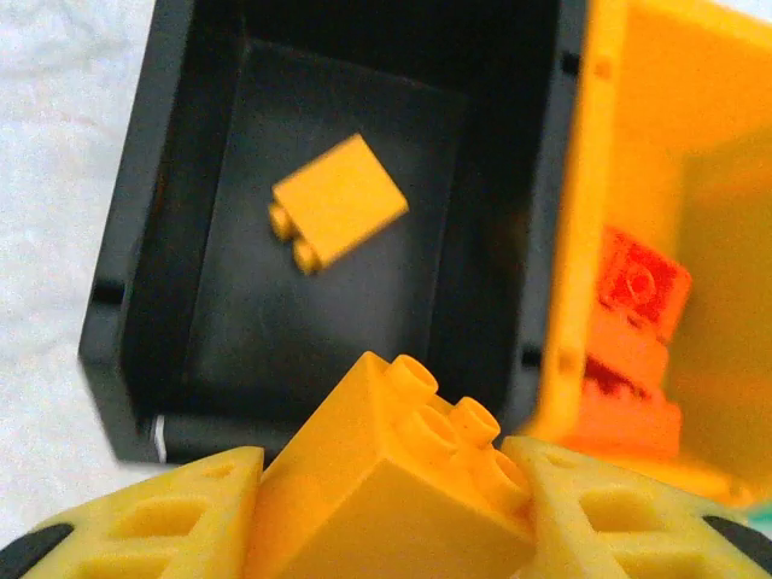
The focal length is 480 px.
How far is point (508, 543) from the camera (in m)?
0.059
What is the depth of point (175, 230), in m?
0.149
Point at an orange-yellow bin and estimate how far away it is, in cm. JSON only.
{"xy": [591, 181], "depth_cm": 13.8}
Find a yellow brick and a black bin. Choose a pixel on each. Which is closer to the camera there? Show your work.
Yellow brick: at (398, 446), depth ≈ 6.4 cm
Black bin: at (121, 290), depth ≈ 11.9 cm
Comparison: 6.4 < 11.9
Closer: yellow brick
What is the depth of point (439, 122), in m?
0.214
